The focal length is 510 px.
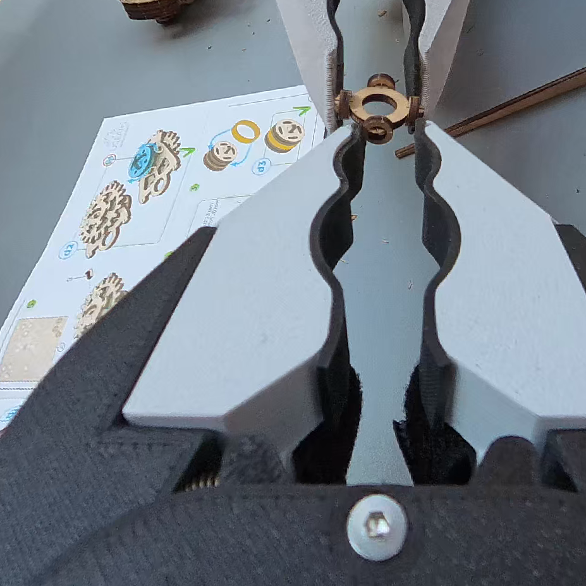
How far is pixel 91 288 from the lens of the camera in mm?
256

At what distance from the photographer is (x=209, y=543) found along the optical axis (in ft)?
0.19

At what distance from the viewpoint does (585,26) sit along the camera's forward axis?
0.636ft

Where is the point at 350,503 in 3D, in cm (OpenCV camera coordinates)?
(0.7, 2.0, 5.8)

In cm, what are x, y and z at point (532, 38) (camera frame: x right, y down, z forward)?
(11.4, -12.0, 20.4)

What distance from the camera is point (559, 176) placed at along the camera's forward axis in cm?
17.8

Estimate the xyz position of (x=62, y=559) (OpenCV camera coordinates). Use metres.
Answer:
(-0.020, 0.023, 0.061)

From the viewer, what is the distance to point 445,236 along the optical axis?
9.5 centimetres

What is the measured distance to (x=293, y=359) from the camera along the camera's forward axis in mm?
76

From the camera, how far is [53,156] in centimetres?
31.5

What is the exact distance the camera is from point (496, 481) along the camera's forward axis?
0.196ft

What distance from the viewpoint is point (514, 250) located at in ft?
0.28
